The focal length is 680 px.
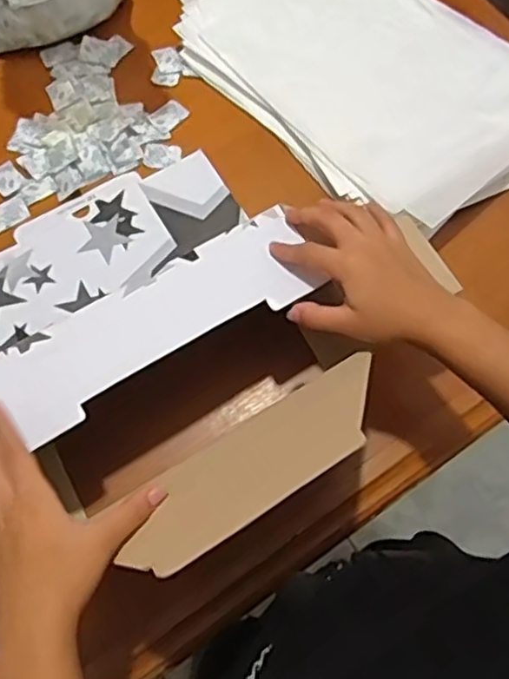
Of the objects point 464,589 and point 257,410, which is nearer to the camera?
point 464,589

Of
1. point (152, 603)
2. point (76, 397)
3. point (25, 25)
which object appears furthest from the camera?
point (25, 25)

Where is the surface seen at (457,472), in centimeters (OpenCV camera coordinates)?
(38.5, 25.1, 131.2)

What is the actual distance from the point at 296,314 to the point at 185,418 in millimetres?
166

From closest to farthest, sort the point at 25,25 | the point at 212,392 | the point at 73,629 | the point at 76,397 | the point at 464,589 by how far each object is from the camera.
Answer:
the point at 73,629 → the point at 464,589 → the point at 76,397 → the point at 212,392 → the point at 25,25

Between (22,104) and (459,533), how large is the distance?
3.479ft

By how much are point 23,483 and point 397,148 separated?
1.542 feet

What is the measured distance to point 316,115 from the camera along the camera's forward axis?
27.59 inches

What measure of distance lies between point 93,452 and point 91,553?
0.177 meters

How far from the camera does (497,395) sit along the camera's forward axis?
1.524ft

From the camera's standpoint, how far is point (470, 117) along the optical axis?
68.3 cm

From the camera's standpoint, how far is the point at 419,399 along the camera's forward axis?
2.017 feet

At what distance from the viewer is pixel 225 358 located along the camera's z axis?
2.072 feet

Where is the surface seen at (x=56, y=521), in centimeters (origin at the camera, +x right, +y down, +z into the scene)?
(-12.2, 11.1, 43.0)

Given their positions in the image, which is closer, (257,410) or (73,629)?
(73,629)

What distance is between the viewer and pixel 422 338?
18.94 inches

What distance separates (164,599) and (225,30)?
57.7cm

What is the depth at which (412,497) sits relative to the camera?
135.8cm

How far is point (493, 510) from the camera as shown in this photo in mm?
1274

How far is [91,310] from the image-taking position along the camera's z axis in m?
0.534

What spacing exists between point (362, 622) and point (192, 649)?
181 mm

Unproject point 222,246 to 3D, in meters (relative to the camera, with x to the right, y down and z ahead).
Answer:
(-0.026, -0.077, 0.554)
